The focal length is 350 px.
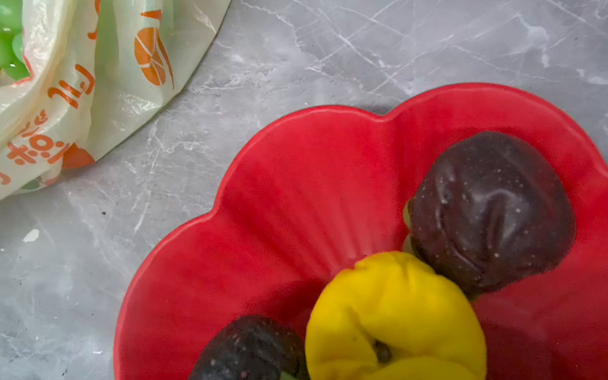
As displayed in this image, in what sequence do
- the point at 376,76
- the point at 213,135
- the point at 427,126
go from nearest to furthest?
1. the point at 427,126
2. the point at 376,76
3. the point at 213,135

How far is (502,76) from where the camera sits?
0.196 m

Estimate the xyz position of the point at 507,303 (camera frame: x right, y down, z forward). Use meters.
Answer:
(0.098, 0.051, 0.158)

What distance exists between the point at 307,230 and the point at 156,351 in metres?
0.089

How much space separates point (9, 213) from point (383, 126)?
284 mm

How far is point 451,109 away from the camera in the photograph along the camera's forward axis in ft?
0.496

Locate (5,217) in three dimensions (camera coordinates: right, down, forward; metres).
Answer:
(-0.222, 0.021, 0.270)

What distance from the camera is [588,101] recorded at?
0.585 ft

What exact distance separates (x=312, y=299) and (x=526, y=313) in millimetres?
104

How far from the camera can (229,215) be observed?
6.55 inches

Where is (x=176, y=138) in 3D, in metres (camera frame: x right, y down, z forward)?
(-0.088, -0.032, 0.249)

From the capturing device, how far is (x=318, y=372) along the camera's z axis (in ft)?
0.375

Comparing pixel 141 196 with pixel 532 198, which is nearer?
pixel 532 198

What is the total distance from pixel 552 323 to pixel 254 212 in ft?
0.482

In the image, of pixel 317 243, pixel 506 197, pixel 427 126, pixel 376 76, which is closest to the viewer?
pixel 506 197

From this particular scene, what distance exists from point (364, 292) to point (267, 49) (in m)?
0.185

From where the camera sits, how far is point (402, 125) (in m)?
0.155

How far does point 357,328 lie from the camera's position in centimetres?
11.5

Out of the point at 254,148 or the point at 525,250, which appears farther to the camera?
the point at 254,148

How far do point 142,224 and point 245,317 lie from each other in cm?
12.4

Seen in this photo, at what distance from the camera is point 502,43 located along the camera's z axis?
20.2cm

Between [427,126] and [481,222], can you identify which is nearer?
[481,222]

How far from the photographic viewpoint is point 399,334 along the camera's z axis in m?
0.112
